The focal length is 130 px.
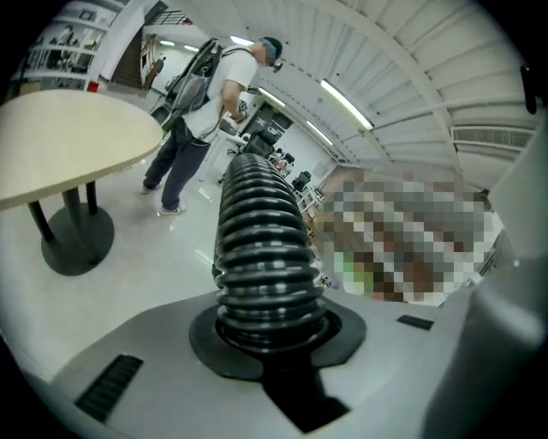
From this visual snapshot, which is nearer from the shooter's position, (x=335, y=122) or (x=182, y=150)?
(x=182, y=150)

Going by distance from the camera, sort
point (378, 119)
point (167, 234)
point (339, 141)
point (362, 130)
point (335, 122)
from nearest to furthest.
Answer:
point (167, 234), point (378, 119), point (362, 130), point (335, 122), point (339, 141)

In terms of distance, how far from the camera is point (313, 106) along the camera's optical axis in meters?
3.379

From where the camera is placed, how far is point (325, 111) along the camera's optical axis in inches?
124.98

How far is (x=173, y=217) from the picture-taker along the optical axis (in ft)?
3.438

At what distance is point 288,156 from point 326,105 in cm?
191.9

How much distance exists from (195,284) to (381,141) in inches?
162.85

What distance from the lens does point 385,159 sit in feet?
8.336

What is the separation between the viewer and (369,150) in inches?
122.77

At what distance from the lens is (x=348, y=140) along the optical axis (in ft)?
12.027

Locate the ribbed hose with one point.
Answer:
(262, 249)

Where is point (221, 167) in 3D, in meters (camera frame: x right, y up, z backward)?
(-1.169, 1.105, -2.580)

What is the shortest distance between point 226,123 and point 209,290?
6.315 feet

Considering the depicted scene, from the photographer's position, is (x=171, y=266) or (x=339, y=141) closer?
(x=171, y=266)

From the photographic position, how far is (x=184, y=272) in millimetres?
813

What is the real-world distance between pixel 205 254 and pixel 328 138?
16.805 feet

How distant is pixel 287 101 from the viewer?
3926mm

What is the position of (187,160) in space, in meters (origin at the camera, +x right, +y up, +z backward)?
(-0.640, 0.421, -0.790)
